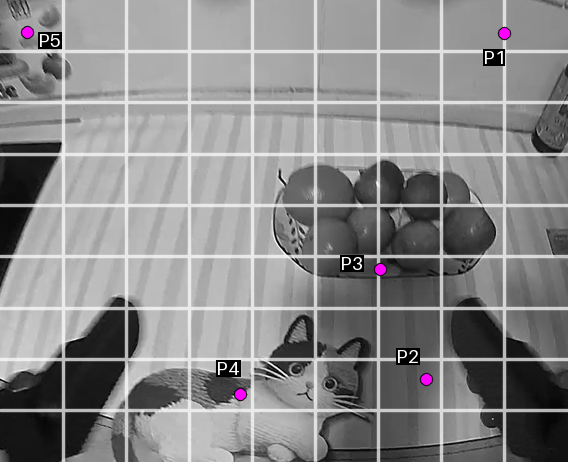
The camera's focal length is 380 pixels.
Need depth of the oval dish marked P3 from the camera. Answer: 438 millimeters
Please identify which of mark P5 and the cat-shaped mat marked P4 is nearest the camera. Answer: The cat-shaped mat marked P4
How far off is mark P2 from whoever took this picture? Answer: 375 millimeters
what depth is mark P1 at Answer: 426 millimeters
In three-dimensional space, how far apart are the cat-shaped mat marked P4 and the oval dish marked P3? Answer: 212 millimeters
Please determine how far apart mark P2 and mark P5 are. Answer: 747 millimeters
